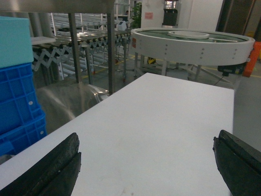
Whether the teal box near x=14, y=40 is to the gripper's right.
No.
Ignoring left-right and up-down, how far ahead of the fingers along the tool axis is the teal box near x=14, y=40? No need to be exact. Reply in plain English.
Approx. 32 cm.
